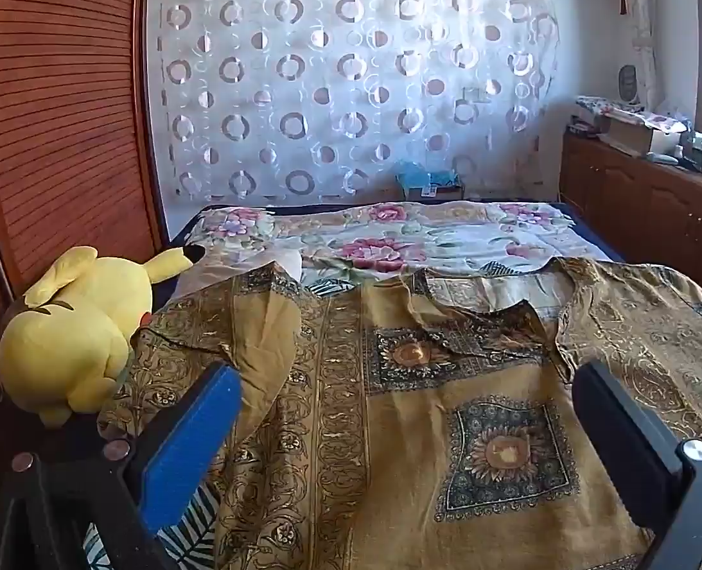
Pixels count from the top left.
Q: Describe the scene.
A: A gripper's two jaws reach toward a patterned mustard-brown garment spread out in a bedroom. Behind it is a bed with a floral cover, with a plush toy to the left and a wooden cabinet holding clutter to the right. A pale curtain with a circle pattern hangs at the back.
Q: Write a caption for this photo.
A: A gripper faces a patterned garment laid out on a bed in a sunlit room.
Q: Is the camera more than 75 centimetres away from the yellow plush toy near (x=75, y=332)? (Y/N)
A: N.
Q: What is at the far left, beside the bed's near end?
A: A yellow plush toy
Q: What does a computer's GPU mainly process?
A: Graphics and images
